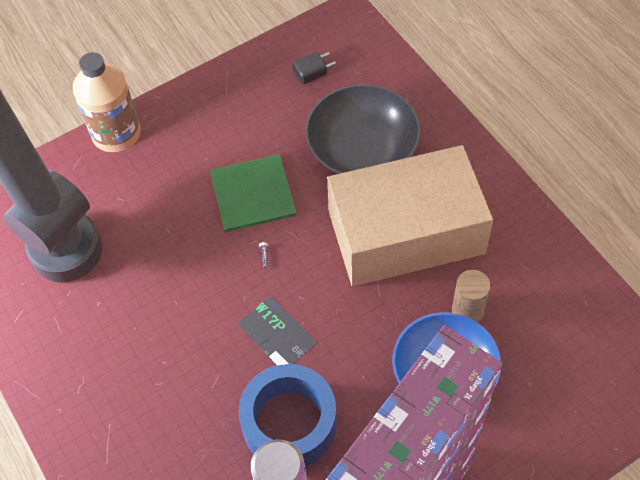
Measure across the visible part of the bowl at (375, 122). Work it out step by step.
True size ≈ 14.8 cm
Edge pixels: (306, 138), (415, 113)
Size in pixels = √((415 − 306)² + (138 − 113)²) = 112 px
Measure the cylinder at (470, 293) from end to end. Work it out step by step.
True size ≈ 5.8 cm
Edge pixels: (465, 316), (477, 270)
Size in pixels = √((477 − 465)² + (316 − 270)²) = 48 px
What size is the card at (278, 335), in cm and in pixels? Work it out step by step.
True size ≈ 8.4 cm
Edge pixels: (253, 310), (300, 356)
Size in pixels = √((300 − 253)² + (356 − 310)²) = 66 px
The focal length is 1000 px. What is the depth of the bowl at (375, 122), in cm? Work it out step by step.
Distance = focal length × true size ÷ size in pixels = 1000 × 14.8 ÷ 112 = 132.1 cm
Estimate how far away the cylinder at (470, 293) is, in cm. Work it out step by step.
Distance = focal length × true size ÷ size in pixels = 1000 × 5.8 ÷ 48 = 120.8 cm
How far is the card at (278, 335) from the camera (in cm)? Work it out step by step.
Distance = focal length × true size ÷ size in pixels = 1000 × 8.4 ÷ 66 = 127.3 cm
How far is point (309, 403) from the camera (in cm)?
115.8
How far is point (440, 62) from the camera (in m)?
2.184
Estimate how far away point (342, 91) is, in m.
1.335
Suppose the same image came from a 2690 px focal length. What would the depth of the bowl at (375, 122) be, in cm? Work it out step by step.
Distance = focal length × true size ÷ size in pixels = 2690 × 14.8 ÷ 112 = 355.5 cm
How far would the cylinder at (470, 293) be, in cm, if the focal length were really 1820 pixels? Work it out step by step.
Distance = focal length × true size ÷ size in pixels = 1820 × 5.8 ÷ 48 = 219.9 cm
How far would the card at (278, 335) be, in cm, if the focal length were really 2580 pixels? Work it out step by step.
Distance = focal length × true size ÷ size in pixels = 2580 × 8.4 ÷ 66 = 328.4 cm
